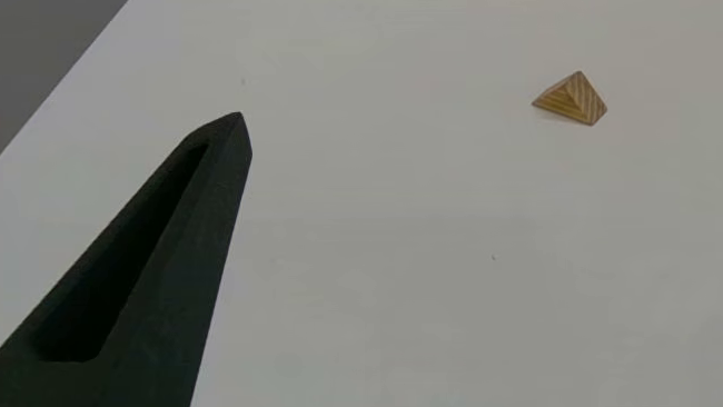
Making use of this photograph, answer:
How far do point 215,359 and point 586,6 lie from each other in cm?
42.1

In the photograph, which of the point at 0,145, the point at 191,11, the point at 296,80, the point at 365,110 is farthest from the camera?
the point at 0,145

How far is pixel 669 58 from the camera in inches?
20.25

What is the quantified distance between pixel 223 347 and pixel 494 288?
0.449 feet

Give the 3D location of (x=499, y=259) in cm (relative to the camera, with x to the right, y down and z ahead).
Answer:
(7.6, 3.0, 38.6)

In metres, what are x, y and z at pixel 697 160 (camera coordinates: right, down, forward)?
(0.212, -0.026, 0.426)

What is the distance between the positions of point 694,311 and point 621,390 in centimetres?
6.3

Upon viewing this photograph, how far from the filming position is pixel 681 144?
1.440 ft

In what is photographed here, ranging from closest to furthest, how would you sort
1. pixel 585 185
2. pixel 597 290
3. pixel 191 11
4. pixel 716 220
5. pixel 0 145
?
pixel 597 290
pixel 716 220
pixel 585 185
pixel 191 11
pixel 0 145

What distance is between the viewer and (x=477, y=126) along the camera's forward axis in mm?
476

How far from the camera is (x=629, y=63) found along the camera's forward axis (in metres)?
0.514

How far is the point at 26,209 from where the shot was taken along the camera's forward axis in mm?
461

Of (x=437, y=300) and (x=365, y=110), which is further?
(x=365, y=110)

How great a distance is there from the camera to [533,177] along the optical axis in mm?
431

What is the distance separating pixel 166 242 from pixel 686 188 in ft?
1.261

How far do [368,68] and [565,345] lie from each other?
28.1 centimetres

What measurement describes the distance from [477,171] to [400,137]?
0.063 m

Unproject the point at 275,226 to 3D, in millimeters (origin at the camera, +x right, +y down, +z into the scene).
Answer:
(-47, 13, 425)

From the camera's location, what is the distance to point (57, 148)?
0.504 m

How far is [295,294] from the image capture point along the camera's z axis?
0.385 meters

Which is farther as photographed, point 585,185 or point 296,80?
point 296,80

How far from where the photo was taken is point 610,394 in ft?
1.041
